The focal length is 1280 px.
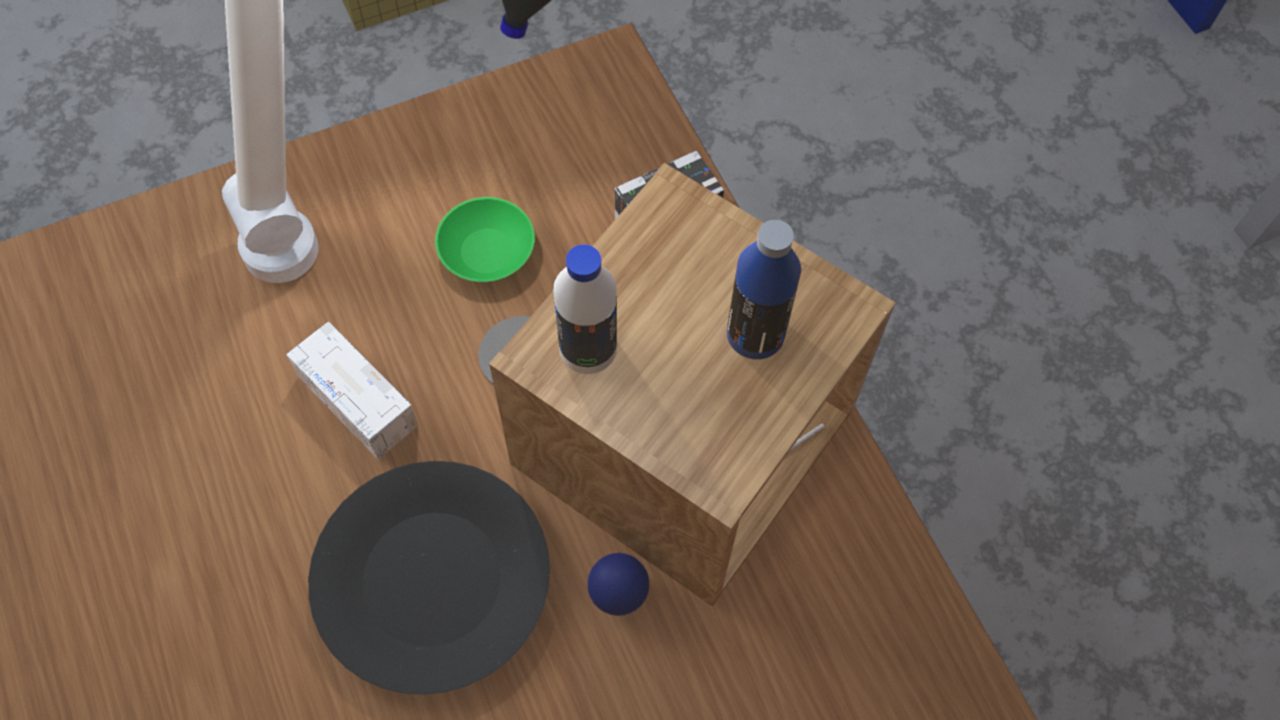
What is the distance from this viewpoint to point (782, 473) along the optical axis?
1442 millimetres

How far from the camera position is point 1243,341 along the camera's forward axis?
246.1 centimetres

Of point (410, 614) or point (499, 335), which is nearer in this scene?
point (410, 614)

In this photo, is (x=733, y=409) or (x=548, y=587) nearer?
(x=733, y=409)

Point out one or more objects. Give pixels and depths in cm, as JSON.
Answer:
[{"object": "plate", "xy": [428, 577], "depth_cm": 139.5}, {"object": "bowl", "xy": [484, 239], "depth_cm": 158.8}]

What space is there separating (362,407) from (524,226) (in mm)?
313

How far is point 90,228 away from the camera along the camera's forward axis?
5.225 ft

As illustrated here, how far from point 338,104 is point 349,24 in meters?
0.216

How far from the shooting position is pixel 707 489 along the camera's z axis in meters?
1.172

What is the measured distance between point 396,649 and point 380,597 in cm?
6.2

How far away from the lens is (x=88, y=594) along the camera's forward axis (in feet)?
4.548

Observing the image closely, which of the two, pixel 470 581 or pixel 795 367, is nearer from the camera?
pixel 795 367

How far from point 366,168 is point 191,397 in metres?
0.368

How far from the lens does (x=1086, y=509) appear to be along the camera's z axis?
2304mm

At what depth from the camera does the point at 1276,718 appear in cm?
214.3

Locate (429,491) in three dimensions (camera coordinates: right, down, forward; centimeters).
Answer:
(-23.6, 14.7, 143.1)

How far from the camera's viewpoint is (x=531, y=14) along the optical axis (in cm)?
140.4

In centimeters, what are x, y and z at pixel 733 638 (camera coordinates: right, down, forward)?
(10.1, 30.0, 137.4)
